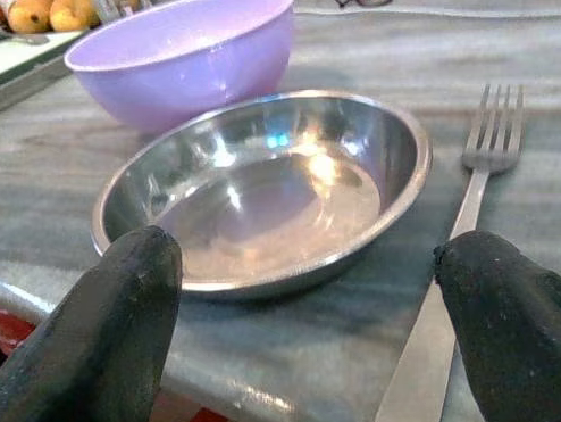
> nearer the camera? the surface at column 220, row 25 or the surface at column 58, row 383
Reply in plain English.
In the comparison between the surface at column 220, row 25 and the surface at column 58, row 383, the closer to the camera is the surface at column 58, row 383.
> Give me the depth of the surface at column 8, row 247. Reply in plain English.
The surface at column 8, row 247 appears at a camera distance of 9.5 inches.
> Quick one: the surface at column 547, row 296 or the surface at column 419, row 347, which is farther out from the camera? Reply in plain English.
In terms of distance to the camera, between the surface at column 419, row 347 and the surface at column 547, row 296 the larger belongs to the surface at column 419, row 347.
